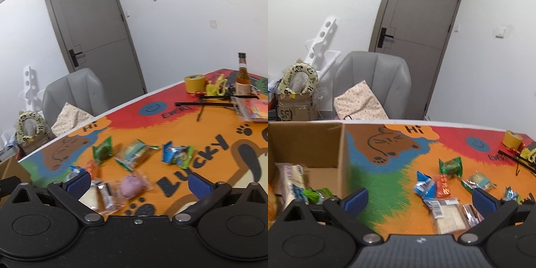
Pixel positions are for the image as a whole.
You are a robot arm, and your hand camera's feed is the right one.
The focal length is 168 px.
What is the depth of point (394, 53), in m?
1.619
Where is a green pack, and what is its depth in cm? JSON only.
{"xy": [451, 167], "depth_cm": 35.7}
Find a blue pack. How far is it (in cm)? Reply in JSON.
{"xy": [425, 186], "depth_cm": 29.6}
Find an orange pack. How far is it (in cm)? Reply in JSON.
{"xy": [441, 188], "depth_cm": 30.9}
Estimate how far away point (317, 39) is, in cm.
112.2
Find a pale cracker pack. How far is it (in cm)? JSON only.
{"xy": [448, 215], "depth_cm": 25.4}
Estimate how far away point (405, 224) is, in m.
0.249
